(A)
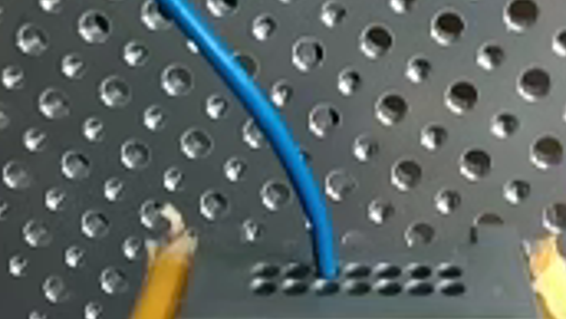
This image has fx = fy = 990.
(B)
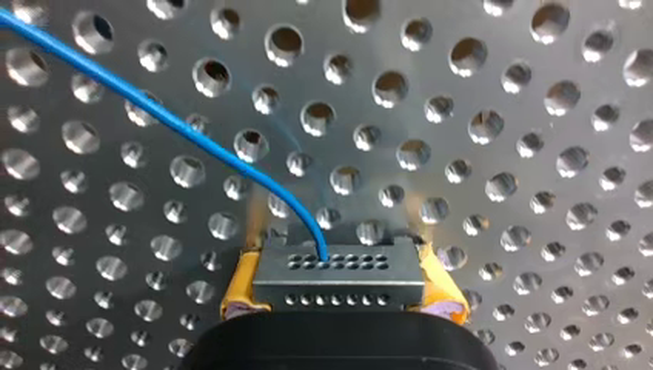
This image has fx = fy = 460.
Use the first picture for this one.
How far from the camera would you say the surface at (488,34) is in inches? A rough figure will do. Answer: 10
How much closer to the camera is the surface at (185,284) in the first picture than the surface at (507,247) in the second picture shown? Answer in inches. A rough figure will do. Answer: 1
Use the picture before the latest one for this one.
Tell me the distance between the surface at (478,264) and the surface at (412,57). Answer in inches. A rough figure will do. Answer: 6
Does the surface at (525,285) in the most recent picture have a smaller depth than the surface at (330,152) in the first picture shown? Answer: yes
